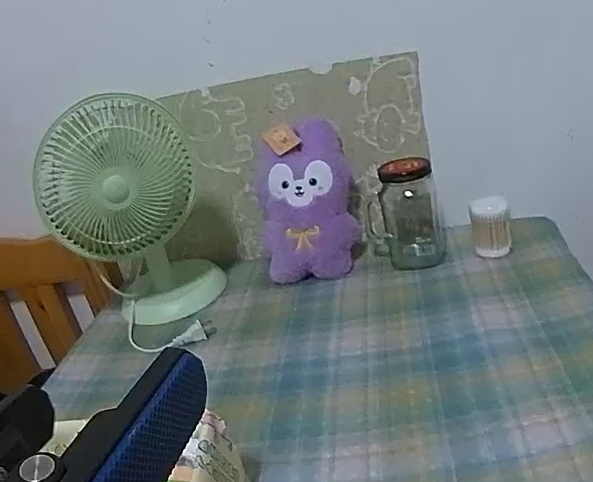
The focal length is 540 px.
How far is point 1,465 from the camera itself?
12.0 centimetres

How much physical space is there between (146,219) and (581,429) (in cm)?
54.4

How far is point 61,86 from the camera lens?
2.671ft

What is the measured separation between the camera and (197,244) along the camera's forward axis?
89.4 centimetres

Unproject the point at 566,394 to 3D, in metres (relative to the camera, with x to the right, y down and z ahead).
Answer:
(0.237, 0.144, 0.426)

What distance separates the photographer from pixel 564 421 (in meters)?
0.396

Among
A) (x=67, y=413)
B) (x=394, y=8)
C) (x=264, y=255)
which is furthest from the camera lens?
(x=264, y=255)

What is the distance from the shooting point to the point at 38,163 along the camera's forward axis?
0.611 metres

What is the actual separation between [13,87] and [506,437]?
907 millimetres

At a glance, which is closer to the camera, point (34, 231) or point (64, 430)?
point (64, 430)

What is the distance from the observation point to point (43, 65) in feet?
2.638

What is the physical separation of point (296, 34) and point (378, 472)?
58.9 centimetres

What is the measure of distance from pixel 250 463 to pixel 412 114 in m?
0.535

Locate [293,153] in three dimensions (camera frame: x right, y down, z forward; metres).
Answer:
(-0.006, -0.123, 0.758)

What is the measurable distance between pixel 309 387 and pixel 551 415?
24.5cm

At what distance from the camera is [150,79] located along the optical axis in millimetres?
792

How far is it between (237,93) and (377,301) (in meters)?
0.371

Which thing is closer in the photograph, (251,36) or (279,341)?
(279,341)

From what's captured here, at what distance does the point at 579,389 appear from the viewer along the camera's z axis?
425 millimetres

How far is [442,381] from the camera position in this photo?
1.635ft

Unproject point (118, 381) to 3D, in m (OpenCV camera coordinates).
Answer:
(-0.229, 0.174, 0.631)

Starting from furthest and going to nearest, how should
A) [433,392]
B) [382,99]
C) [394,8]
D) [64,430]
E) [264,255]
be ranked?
1. [264,255]
2. [382,99]
3. [394,8]
4. [433,392]
5. [64,430]

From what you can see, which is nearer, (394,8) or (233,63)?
(394,8)
